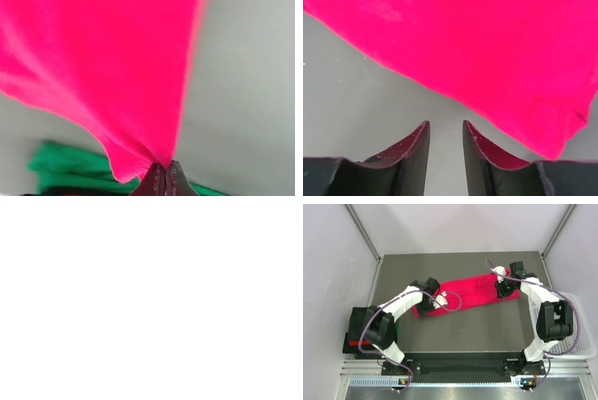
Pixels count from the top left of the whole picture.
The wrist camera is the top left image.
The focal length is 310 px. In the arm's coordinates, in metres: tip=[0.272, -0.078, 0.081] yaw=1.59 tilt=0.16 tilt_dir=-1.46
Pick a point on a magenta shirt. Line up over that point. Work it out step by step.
Magenta shirt: at (49, 25)
Where the gripper would land: (184, 79)
Gap right in the image ≈ -0.069 m
Gap up in the image ≈ 0.039 m
Image right, in the arm's axes = (cos(yaw), sin(yaw)) = (cos(1.59), sin(1.59)) = (-0.019, 1.000)
Image up, in the arm's axes = (-sin(yaw), cos(yaw)) = (-1.000, -0.019)
Move = gap right × image right + gap up × image up = -0.069 × (-0.019, 1.000) + 0.039 × (-1.000, -0.019) = (-0.038, -0.070) m
Goal = tip + move = (0.272, -0.078) + (-0.038, -0.070) = (0.234, -0.148) m
Length of the move = √((-0.038)² + (-0.070)²) = 0.080 m
Lined up before moving (within 0.02 m)? 0.080 ≥ 0.02, so no
